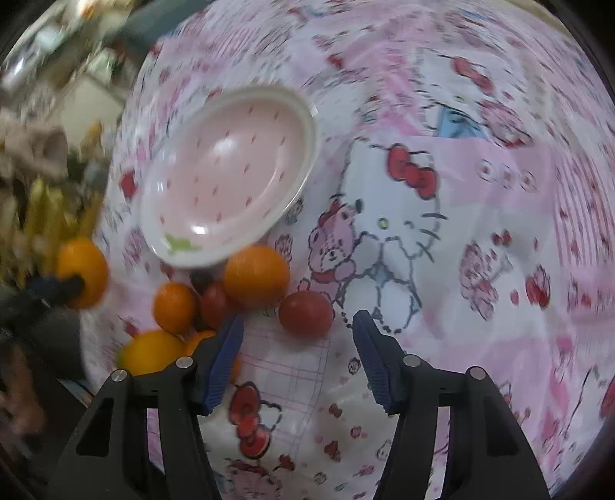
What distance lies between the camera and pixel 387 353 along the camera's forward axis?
80 millimetres

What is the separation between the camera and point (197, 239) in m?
0.199

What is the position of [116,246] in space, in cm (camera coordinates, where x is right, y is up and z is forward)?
(-21.7, 1.2, 22.3)

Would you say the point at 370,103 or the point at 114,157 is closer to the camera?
the point at 370,103

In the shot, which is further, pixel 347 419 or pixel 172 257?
pixel 172 257

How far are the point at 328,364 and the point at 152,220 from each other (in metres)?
0.209

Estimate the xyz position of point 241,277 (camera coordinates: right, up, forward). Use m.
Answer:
(-0.035, -0.013, 0.143)

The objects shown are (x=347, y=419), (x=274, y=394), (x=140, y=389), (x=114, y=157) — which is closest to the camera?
(x=140, y=389)

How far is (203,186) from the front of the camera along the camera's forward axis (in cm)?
22.0

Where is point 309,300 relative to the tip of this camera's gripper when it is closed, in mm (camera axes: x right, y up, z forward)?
(6, 11, 9)

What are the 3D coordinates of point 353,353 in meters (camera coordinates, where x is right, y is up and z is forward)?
(0.035, -0.060, 0.136)

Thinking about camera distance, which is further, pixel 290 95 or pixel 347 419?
pixel 290 95

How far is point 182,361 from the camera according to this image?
0.245 feet

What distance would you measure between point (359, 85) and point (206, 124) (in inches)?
6.82

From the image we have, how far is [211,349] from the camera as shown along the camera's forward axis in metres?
0.085

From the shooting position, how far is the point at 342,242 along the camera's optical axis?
14.9 cm

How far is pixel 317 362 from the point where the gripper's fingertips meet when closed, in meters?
0.035

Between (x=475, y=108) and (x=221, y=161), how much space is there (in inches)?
10.04

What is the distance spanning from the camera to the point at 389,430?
9.9 cm

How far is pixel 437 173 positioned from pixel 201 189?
0.214 metres

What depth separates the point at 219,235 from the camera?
19.5 cm

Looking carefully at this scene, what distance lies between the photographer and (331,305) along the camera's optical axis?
0.488ft

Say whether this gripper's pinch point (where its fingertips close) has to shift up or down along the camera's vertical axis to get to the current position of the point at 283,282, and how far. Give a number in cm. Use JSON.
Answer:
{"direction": "up", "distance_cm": 2.0}

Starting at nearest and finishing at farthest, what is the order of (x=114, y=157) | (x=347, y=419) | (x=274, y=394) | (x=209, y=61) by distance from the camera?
(x=347, y=419) → (x=274, y=394) → (x=209, y=61) → (x=114, y=157)

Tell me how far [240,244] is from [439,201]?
141mm

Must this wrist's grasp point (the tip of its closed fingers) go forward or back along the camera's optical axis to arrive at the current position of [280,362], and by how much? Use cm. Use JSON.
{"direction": "forward", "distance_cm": 1.9}

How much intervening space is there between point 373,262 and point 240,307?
0.310 feet
